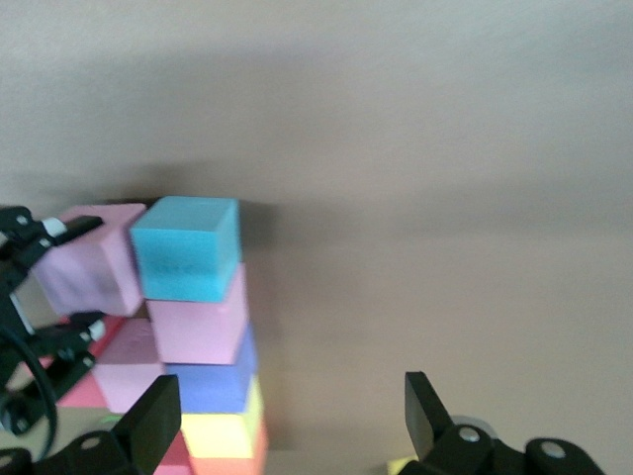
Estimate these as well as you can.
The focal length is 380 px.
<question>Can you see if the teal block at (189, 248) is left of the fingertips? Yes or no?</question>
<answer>yes</answer>
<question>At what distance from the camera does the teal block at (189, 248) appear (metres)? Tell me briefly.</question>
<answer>The depth is 0.262 m.</answer>
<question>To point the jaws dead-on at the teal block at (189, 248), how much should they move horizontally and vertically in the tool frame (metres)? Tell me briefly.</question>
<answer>You'd move 0.077 m to the left and 0.041 m up.</answer>
